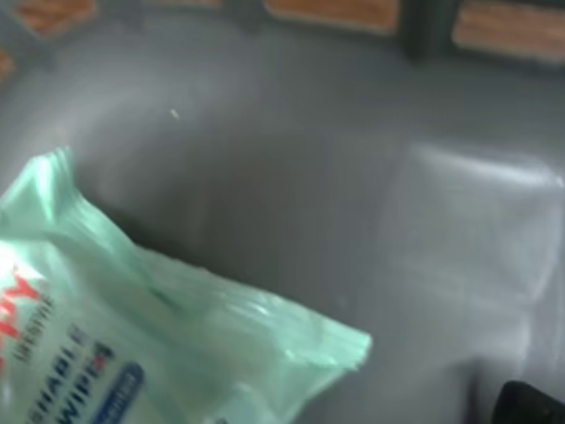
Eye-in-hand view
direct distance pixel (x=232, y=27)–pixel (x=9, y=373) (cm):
9
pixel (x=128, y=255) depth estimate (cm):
11
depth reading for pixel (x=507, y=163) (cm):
12
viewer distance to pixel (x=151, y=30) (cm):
12
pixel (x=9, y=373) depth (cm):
10
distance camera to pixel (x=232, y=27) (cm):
11
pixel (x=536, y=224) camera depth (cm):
12
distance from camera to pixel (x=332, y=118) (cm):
12
